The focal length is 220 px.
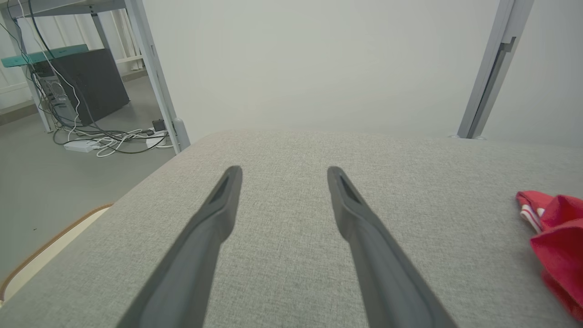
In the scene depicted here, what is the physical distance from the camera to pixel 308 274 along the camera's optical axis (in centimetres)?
18.6

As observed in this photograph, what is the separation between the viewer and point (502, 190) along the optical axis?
9.85 inches

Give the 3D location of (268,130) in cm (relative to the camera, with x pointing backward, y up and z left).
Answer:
(-48.0, 5.6, 4.8)

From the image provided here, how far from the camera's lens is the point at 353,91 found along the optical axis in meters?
0.669

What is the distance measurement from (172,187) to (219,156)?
0.090 m

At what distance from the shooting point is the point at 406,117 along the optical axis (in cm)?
66.5

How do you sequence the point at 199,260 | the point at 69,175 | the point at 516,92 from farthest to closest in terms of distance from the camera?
the point at 69,175 → the point at 516,92 → the point at 199,260

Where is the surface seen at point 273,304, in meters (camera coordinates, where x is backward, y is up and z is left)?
(-0.169, -0.113, 0.014)

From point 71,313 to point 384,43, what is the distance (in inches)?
28.77

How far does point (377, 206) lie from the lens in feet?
0.800

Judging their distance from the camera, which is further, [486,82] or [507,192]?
[486,82]

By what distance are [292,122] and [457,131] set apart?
1.648 ft

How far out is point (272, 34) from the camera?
646 millimetres

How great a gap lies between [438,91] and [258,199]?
23.72 inches

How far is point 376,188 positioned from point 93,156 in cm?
162.3

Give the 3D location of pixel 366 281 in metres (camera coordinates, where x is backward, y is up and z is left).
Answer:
(-0.065, -0.037, -0.022)

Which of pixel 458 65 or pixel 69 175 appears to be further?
pixel 69 175

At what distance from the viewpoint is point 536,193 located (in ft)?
0.716

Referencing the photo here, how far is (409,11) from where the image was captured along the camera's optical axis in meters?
0.535

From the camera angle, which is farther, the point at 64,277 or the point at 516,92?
the point at 516,92

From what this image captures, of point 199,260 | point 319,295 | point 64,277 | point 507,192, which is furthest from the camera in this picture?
point 507,192

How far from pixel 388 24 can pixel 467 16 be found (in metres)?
0.175

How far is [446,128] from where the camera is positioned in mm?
653
